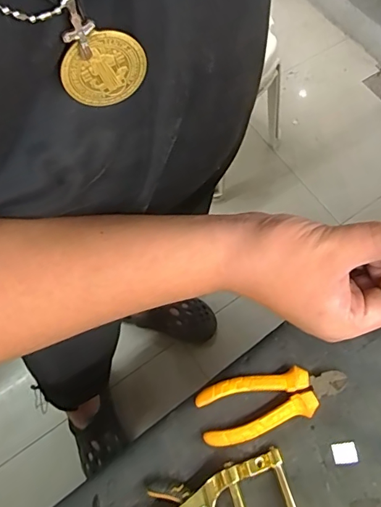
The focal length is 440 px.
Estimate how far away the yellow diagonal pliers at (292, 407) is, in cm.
45.8
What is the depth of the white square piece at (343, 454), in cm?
44.6
